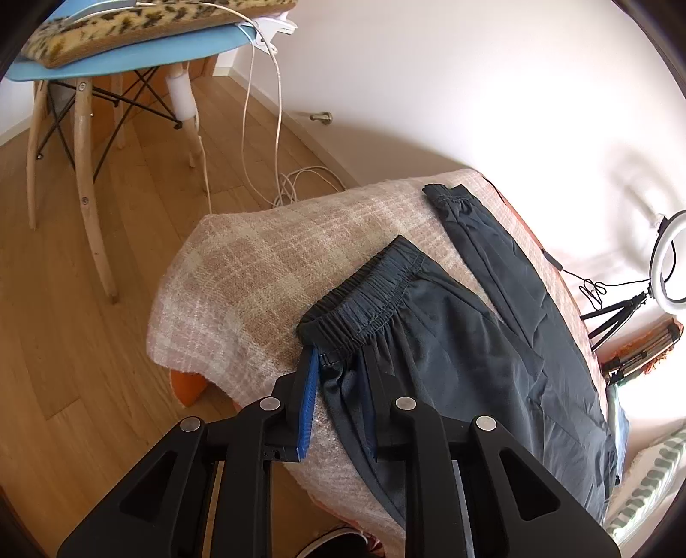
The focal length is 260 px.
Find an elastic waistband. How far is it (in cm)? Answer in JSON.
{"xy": [341, 322], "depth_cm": 12.6}
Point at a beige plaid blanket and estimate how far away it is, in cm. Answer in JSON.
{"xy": [234, 295], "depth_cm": 12.9}
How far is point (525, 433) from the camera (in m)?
0.134
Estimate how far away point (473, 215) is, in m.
0.270
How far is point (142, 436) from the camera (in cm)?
29.6
